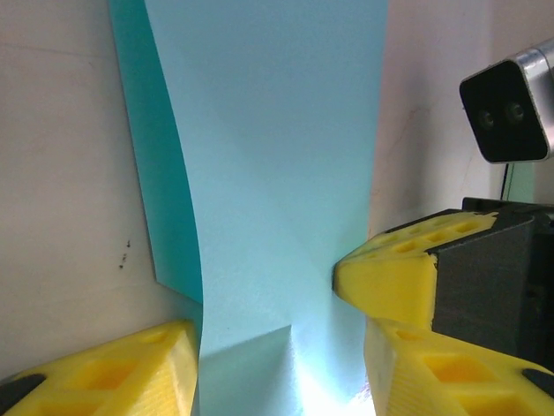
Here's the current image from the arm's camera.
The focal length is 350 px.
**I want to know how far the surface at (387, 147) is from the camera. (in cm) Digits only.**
15.9

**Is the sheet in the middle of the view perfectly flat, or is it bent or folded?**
Bent or folded

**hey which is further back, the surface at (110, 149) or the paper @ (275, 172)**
paper @ (275, 172)

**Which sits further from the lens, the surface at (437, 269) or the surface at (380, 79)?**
surface at (380, 79)

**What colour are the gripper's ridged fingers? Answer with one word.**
Yellow

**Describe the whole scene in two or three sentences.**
A sheet of thin, paper-like material, pale blue with a teal layer showing along its left side, runs down the middle of the view over a pale surface. Yellow gripper fingers with black parts reach in from the bottom and the right. A silver device with a black face and two lenses is at the upper right, and a bright light glares near the bottom.

